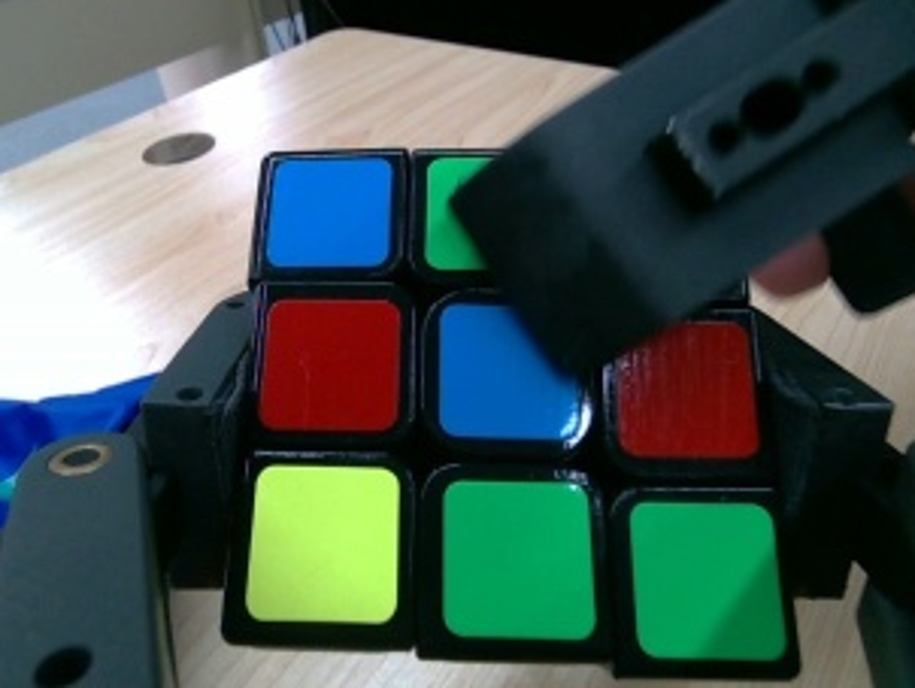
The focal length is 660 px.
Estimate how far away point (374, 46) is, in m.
0.57
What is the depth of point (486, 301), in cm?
8.0
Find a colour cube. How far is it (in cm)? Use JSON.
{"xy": [507, 510], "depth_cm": 7.2}
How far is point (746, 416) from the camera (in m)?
0.07
